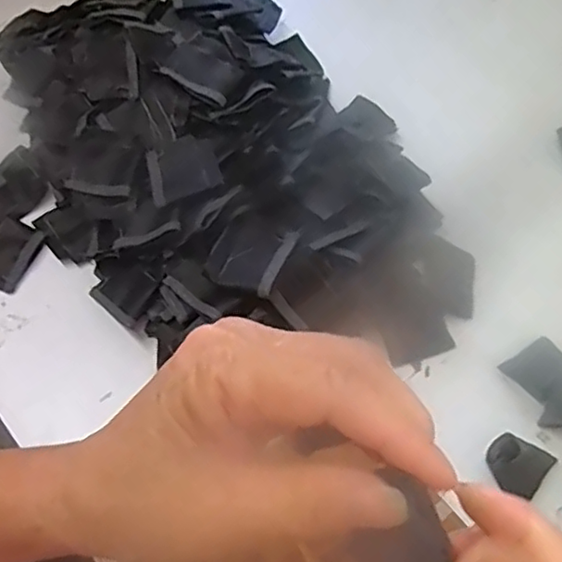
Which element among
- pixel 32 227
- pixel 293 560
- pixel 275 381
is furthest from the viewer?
pixel 32 227

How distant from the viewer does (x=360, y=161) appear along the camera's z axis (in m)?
0.463

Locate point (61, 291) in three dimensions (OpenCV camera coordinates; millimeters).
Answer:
(-160, 7, 463)

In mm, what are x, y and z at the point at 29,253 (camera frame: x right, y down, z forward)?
(-188, -21, 473)

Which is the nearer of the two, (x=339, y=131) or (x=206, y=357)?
(x=206, y=357)

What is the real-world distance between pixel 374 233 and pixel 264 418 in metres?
0.293

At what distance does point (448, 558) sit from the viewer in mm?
176

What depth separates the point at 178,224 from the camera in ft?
1.398

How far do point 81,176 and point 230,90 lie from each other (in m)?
0.125

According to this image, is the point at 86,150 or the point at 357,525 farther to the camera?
the point at 86,150

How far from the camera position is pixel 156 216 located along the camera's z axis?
1.429 ft

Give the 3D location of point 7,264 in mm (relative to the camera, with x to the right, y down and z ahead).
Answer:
(-203, -12, 472)

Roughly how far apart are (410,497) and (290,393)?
0.044 m

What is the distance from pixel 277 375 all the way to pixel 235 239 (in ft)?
0.829

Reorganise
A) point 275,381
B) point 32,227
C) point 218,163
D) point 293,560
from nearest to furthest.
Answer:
1. point 275,381
2. point 293,560
3. point 218,163
4. point 32,227

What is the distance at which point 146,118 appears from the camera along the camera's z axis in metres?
0.466

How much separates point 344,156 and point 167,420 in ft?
1.049

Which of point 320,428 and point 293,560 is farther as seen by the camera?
point 293,560

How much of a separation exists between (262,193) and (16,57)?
0.254 m

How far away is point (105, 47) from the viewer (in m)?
0.476

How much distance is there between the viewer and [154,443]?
0.587 ft

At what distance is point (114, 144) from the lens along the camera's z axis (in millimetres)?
457

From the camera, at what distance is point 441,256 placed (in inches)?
18.64
